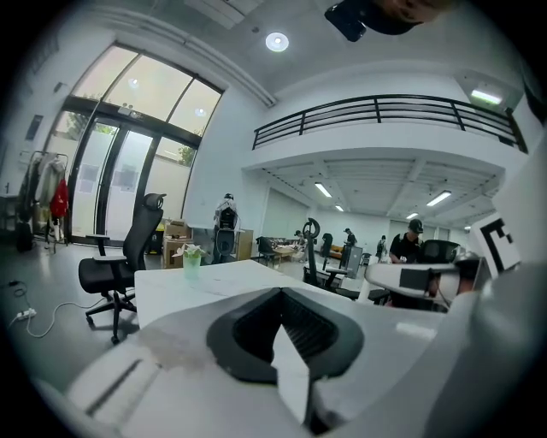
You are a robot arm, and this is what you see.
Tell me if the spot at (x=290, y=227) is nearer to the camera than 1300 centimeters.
yes
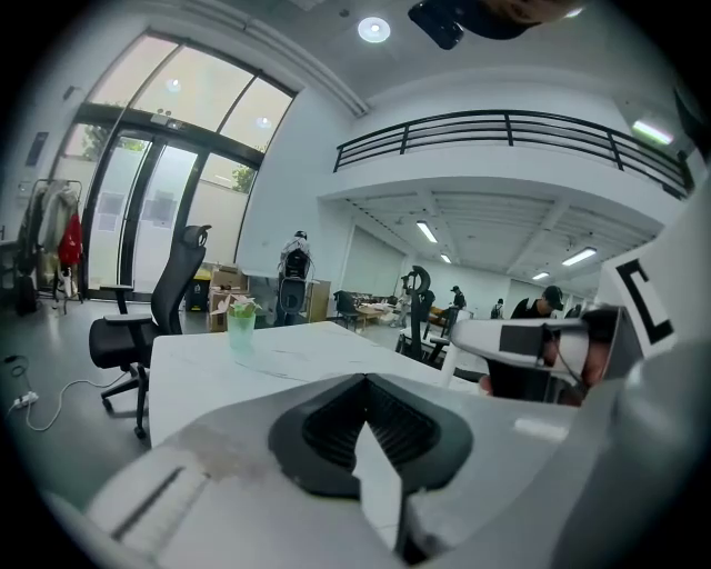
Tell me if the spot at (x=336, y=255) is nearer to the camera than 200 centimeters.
no
